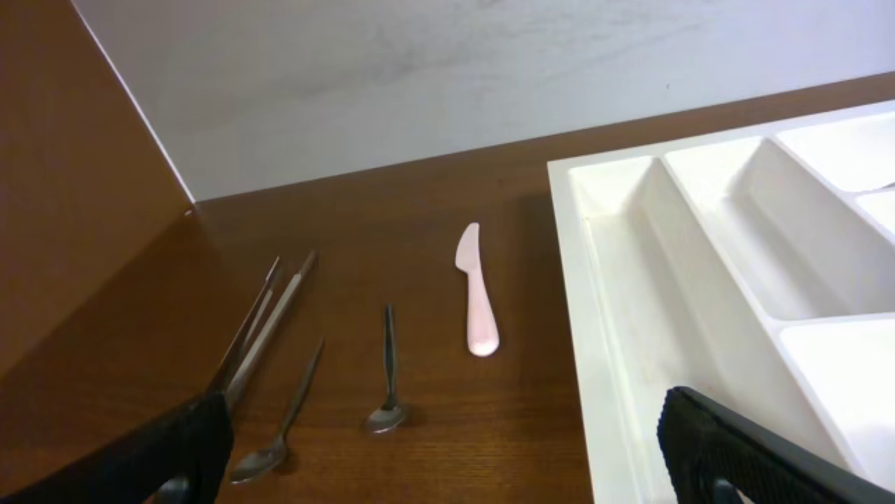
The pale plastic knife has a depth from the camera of 31.6 cm.
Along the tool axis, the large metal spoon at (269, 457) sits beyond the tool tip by 12.7 cm.
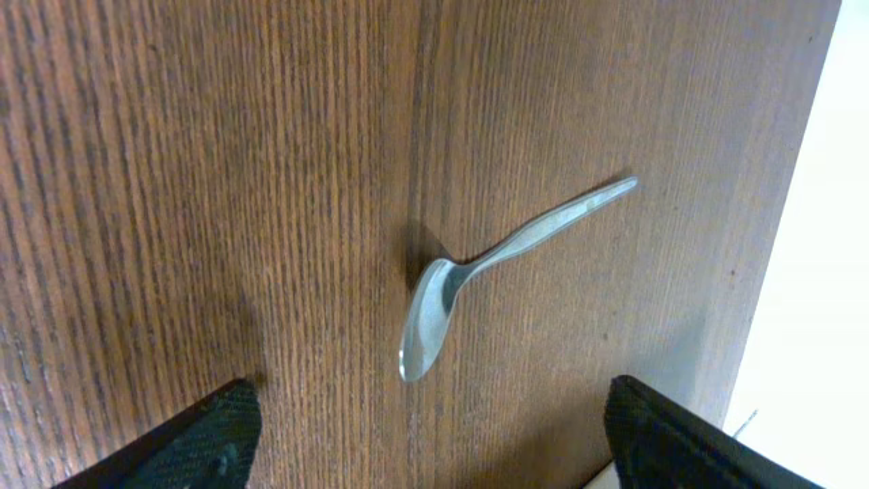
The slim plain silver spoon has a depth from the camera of 13.3 cm.
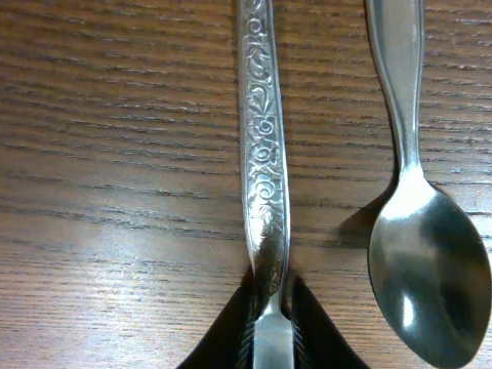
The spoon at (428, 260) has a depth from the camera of 8.0 cm.
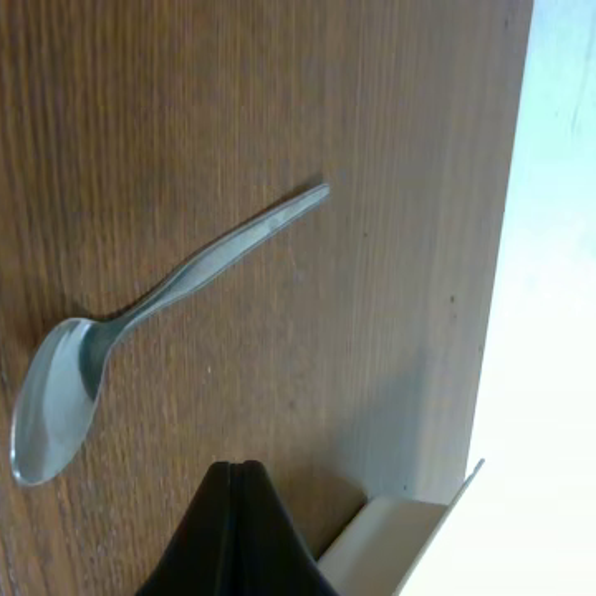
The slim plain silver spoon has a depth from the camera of 12.4 cm.
